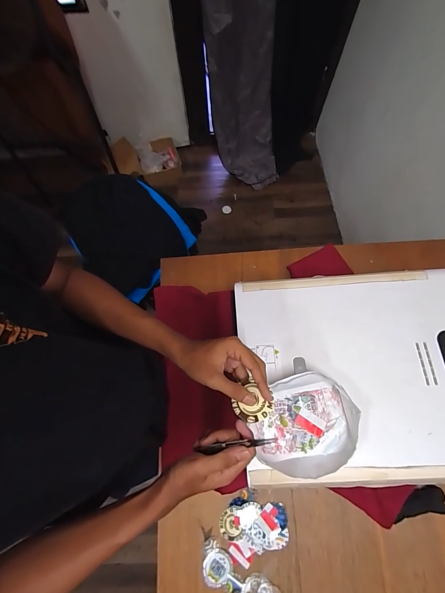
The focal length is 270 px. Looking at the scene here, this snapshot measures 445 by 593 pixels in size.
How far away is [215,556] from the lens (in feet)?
1.93

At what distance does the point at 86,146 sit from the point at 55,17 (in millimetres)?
544

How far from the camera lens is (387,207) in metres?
1.62

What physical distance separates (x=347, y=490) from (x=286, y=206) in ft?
5.41

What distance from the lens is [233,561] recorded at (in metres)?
0.59

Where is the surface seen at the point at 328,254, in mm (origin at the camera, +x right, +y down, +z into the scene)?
(304, -121, 789)

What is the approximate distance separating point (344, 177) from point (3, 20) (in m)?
1.80

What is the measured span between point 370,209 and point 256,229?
2.320ft

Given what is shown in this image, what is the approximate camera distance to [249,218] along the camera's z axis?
178.1 centimetres

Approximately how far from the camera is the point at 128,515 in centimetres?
35.3

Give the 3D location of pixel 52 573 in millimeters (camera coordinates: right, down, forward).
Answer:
(-199, 326, 322)

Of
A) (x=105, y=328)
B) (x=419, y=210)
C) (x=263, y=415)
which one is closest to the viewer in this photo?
(x=263, y=415)

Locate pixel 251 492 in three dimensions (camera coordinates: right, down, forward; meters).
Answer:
(0.066, 0.447, 0.625)

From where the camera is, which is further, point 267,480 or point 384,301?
point 384,301

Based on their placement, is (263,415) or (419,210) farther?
(419,210)

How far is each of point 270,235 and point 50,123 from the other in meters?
1.30

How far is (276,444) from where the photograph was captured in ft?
1.66

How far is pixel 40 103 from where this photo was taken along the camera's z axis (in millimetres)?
1217

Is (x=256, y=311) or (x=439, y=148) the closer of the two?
(x=256, y=311)

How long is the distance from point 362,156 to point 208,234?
106.9 cm

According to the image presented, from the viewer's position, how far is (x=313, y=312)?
1.940ft

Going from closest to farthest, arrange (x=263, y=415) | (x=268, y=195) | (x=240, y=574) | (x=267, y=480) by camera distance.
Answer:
(x=263, y=415) < (x=267, y=480) < (x=240, y=574) < (x=268, y=195)

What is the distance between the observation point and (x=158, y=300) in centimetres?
75.7
